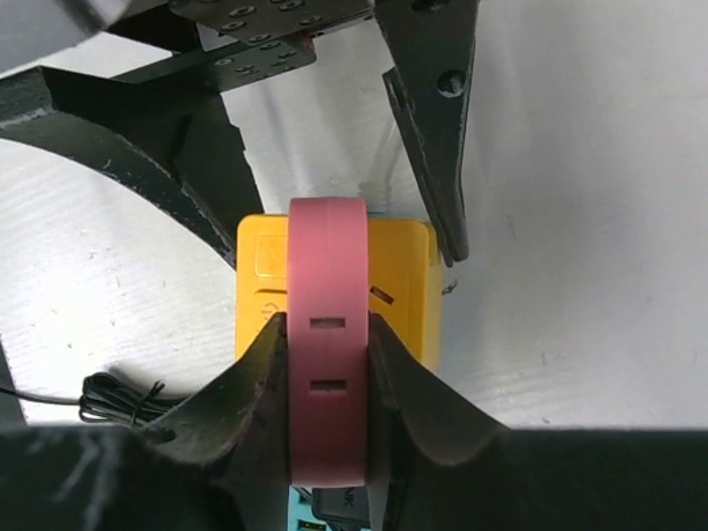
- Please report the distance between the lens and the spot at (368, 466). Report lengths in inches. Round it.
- ~5 in.
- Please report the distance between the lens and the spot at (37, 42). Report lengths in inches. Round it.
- ~3 in.
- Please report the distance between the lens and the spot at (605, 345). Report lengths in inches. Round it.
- ~10 in.
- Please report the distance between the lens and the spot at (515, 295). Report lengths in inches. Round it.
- ~10 in.
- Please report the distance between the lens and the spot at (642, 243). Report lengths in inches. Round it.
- ~9 in.
